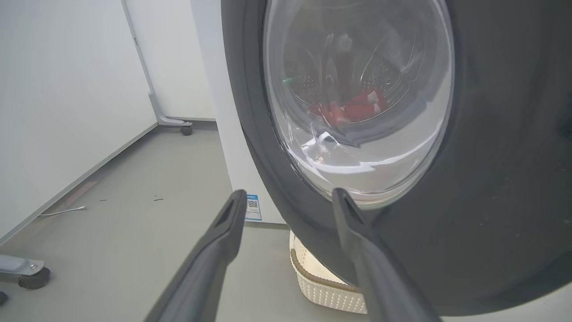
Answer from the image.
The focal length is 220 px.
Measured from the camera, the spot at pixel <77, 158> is 0.783 m away.
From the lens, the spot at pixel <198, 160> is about 1.013 m away.
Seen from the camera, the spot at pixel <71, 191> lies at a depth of 0.830 m.
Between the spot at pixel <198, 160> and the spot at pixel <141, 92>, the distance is 0.484 m.
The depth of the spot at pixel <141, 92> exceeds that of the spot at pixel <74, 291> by 0.567 m.
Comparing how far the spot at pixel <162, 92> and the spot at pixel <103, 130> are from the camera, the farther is the spot at pixel <162, 92>.
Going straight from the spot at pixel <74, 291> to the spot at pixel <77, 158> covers 0.511 m.
